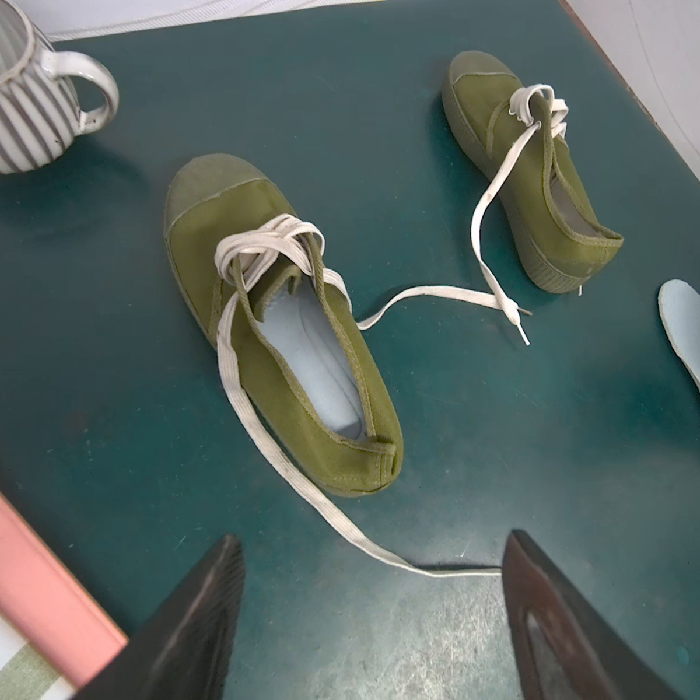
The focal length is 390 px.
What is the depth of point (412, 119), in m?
0.411
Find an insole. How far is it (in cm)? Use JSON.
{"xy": [297, 329], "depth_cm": 28.8}
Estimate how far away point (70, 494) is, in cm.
23.7
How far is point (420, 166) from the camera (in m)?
0.394
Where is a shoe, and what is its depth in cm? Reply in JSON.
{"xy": [503, 118], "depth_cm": 36.3}
